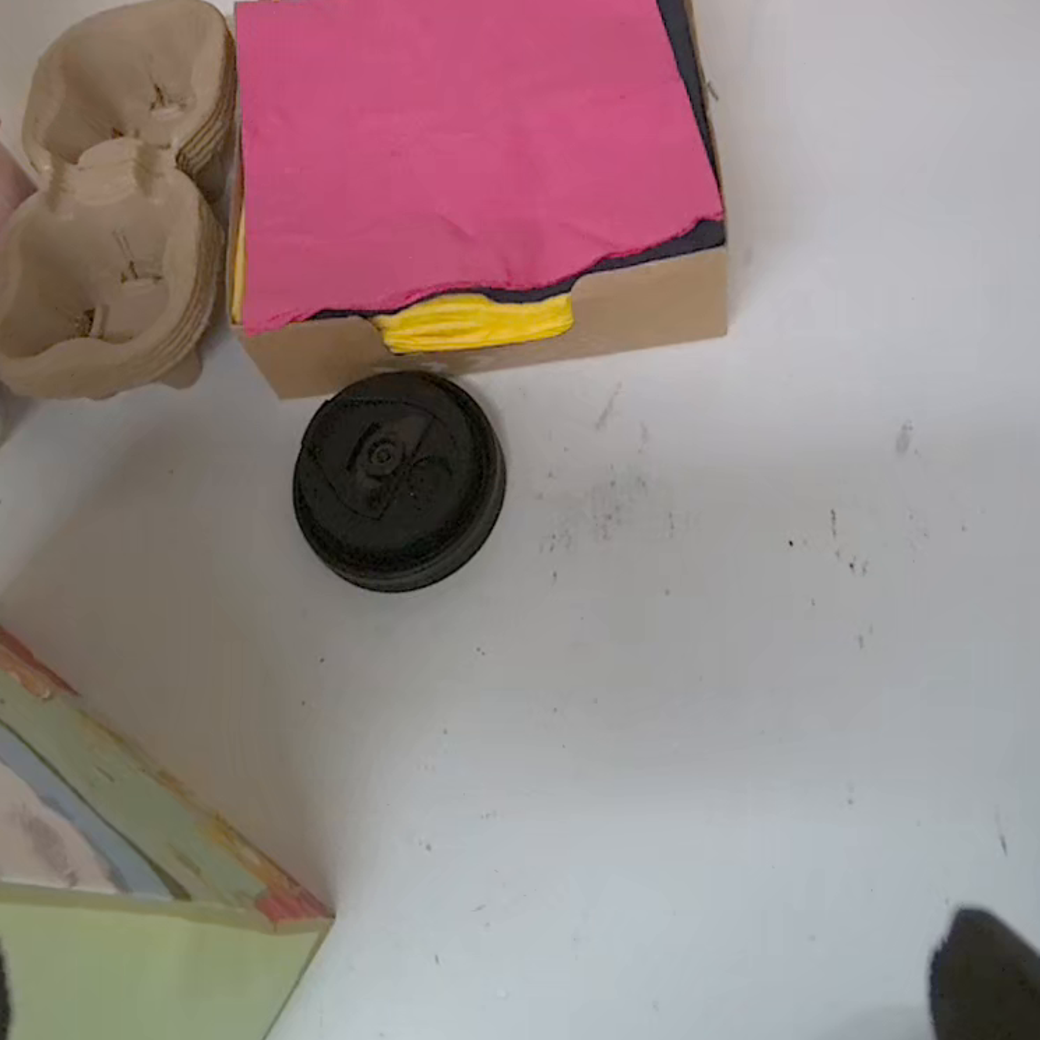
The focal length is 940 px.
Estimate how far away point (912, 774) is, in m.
0.32
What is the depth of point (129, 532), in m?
0.42
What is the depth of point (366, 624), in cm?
37.9
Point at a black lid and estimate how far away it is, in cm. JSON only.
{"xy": [402, 478], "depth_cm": 37.6}
